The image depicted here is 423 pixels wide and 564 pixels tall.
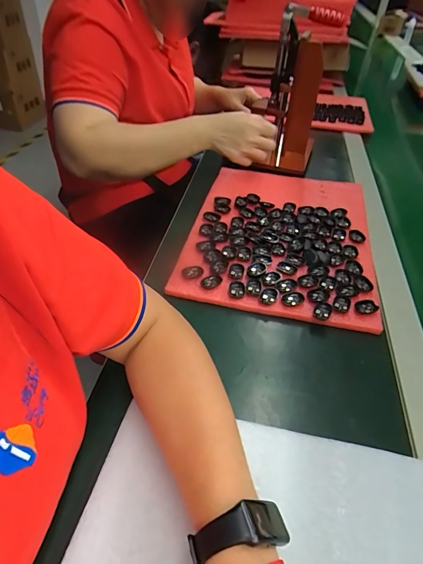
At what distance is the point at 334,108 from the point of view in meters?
0.954

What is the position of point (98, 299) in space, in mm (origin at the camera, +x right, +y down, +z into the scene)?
(-84, 13, 277)

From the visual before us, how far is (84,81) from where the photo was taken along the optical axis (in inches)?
22.94

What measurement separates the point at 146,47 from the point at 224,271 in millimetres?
476

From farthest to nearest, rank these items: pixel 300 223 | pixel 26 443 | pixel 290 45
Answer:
pixel 290 45, pixel 300 223, pixel 26 443

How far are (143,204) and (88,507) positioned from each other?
1.983 ft

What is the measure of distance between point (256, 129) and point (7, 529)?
23.04 inches

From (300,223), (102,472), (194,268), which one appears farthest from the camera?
(300,223)

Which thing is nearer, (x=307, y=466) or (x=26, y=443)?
(x=26, y=443)

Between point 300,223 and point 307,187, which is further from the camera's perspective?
point 307,187

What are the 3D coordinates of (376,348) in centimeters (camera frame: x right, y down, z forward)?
(17.8, 7.2, 39.9)

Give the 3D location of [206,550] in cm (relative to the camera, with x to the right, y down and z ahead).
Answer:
(-0.3, 16.2, 22.4)

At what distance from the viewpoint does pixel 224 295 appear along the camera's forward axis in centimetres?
45.0

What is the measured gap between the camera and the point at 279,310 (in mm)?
437

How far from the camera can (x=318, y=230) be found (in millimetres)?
559

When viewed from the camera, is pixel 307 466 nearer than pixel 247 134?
Yes

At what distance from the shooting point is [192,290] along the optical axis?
1.488ft

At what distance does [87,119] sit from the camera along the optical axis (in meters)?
0.596

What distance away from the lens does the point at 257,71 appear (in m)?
1.084

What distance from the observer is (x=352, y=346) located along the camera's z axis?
1.330ft

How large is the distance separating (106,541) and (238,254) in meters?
0.348

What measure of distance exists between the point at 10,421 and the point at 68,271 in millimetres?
98

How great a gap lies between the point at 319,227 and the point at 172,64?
0.477m
